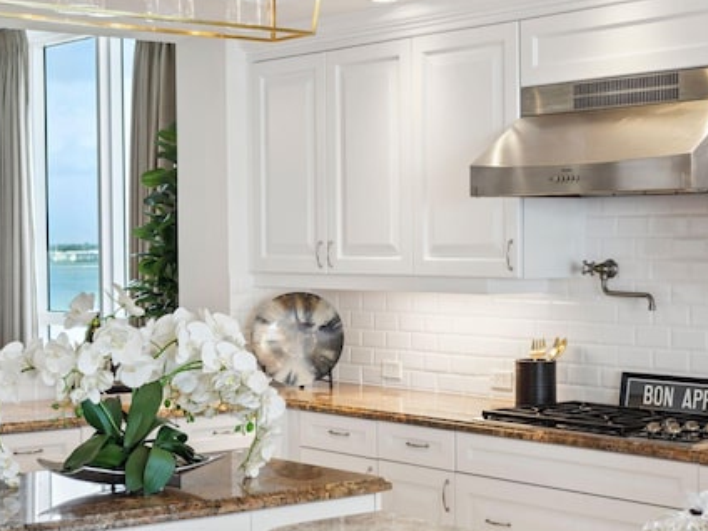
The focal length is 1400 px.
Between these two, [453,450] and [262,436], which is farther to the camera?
[453,450]

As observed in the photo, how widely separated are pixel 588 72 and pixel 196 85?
7.09 feet

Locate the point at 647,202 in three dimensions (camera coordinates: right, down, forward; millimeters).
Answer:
(1067, -229, 5148)

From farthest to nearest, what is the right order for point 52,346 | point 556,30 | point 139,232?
point 139,232 → point 556,30 → point 52,346

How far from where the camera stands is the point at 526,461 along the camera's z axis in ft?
15.8

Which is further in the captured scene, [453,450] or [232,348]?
[453,450]

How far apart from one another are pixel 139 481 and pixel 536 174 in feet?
6.68

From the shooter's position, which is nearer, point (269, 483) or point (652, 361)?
point (269, 483)

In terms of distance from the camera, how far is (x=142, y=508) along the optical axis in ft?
11.0

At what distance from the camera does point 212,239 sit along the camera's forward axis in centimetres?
636

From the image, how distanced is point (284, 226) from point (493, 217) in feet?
4.00

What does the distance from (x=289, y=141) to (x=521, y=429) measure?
1893 millimetres

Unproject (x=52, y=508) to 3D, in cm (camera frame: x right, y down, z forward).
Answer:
(-72, 58, 333)

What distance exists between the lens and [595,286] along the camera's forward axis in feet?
17.6

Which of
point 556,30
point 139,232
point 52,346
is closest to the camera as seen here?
point 52,346

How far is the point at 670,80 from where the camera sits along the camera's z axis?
15.3 feet

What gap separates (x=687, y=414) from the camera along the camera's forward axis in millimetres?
4941

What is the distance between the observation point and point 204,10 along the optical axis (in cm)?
581

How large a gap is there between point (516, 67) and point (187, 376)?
2.22m

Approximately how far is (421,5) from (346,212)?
3.07ft

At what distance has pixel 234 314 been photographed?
629cm

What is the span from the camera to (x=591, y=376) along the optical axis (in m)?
5.38

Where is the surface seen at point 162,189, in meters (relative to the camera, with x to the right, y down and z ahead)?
(-0.97, -0.38, 7.04)
